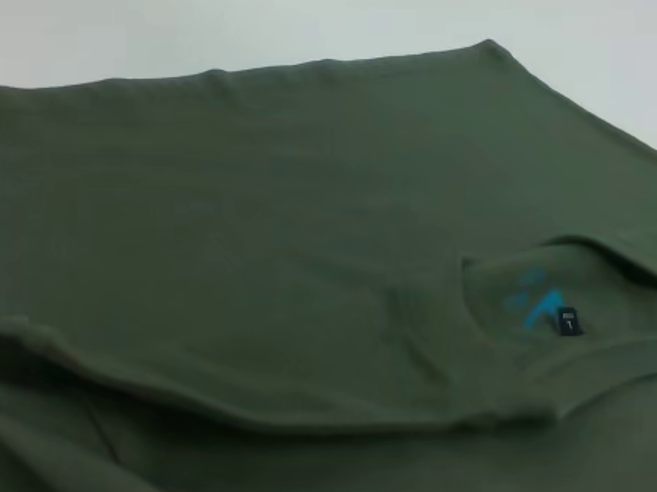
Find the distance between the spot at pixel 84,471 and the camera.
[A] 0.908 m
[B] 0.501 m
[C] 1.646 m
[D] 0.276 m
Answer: D
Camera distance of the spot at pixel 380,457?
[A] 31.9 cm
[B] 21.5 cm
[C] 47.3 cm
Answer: A
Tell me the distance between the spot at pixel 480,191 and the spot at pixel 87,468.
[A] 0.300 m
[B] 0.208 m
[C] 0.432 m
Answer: A
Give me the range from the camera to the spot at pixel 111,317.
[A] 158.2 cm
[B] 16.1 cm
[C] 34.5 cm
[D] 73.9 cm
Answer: C
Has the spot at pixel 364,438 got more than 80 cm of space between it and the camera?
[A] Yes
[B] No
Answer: B
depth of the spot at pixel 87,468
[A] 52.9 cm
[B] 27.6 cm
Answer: B
